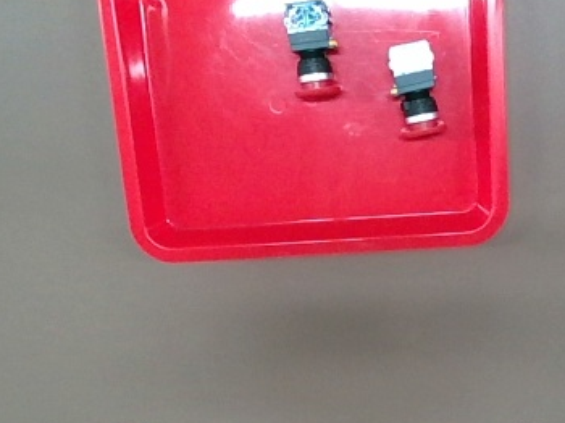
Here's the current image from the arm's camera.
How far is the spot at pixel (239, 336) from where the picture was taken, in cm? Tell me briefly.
Approximately 61.0 centimeters.
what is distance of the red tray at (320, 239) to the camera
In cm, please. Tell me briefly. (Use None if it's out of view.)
That's 55.1 centimeters.
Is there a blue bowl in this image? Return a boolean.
false
